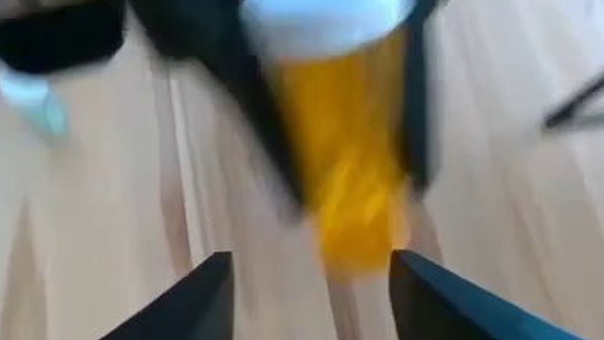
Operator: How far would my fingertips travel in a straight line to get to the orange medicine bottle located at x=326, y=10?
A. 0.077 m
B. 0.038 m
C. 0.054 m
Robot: C
